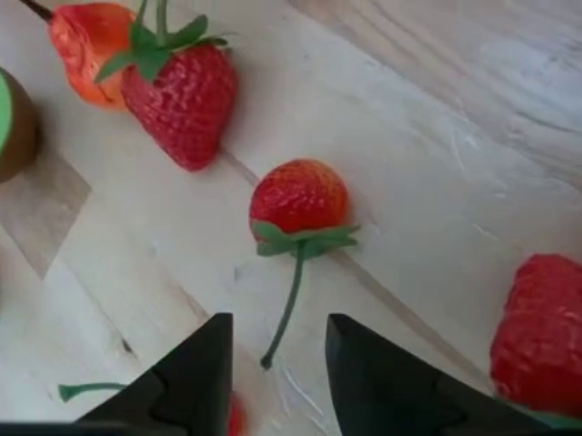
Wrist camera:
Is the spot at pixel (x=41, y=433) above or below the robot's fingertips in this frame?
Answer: below
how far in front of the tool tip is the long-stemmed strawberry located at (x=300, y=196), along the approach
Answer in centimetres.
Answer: 1.6 centimetres
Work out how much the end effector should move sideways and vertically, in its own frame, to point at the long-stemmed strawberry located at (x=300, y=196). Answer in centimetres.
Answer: right by 0.5 centimetres / up by 2.9 centimetres
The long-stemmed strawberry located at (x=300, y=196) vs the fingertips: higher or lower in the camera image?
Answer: higher
